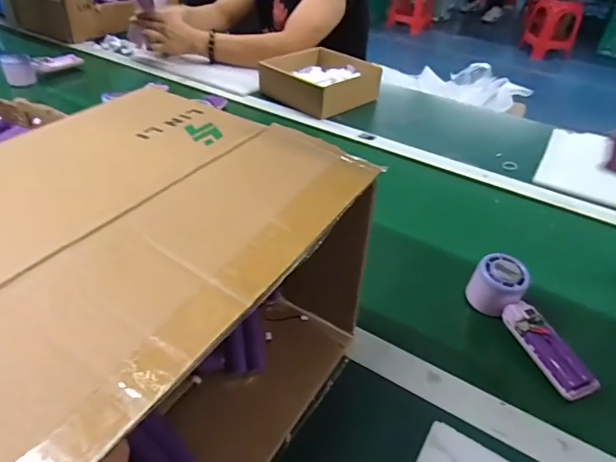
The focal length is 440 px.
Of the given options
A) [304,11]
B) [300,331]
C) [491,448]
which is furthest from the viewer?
[304,11]

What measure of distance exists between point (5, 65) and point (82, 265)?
0.965 m

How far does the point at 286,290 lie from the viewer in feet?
1.703

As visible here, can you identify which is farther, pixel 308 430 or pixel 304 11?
pixel 304 11

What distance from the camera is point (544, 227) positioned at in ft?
2.201

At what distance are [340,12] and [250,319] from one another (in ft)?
3.134

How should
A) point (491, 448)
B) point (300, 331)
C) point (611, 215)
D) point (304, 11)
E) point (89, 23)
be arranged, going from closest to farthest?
point (491, 448)
point (300, 331)
point (611, 215)
point (304, 11)
point (89, 23)

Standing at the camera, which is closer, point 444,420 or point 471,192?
point 444,420

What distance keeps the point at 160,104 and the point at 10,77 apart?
31.47 inches

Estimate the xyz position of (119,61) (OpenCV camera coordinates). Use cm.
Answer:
(-48.3, -43.3, 113.7)

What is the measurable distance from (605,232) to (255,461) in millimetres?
591

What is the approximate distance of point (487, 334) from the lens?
54.6 cm

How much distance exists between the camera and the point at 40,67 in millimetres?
1008

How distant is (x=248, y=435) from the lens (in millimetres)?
392

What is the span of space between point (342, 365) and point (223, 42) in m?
0.887

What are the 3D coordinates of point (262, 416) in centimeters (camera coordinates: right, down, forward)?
(-4.2, 17.0, 40.7)

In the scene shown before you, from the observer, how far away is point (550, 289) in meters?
0.617

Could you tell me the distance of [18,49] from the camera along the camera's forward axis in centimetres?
143.7

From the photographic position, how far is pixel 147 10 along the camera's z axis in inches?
40.61

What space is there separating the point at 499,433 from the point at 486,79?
71.51 inches

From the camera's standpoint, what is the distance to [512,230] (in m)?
0.668

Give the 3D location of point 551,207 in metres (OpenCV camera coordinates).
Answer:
(0.387, -0.038, 0.703)

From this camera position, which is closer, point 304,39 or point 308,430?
point 308,430
